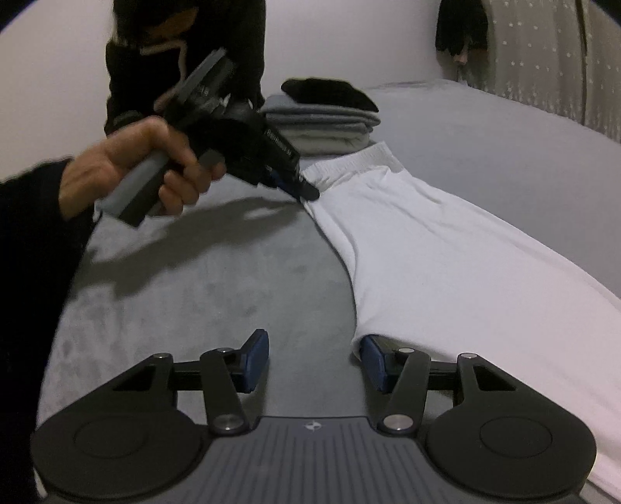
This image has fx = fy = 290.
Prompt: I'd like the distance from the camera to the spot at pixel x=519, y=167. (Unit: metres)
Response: Looks like 0.345 m.

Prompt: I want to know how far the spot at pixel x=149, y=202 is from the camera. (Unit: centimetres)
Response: The camera is 21.5 cm from the spot at pixel x=149, y=202.

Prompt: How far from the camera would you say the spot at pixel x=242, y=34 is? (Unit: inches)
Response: Roughly 18.0 in.

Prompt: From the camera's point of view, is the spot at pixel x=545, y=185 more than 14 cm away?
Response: Yes

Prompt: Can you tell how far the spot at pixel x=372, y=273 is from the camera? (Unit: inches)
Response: Estimated at 8.2 in.

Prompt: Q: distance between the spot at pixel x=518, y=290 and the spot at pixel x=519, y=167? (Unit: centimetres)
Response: I get 30.2 cm.

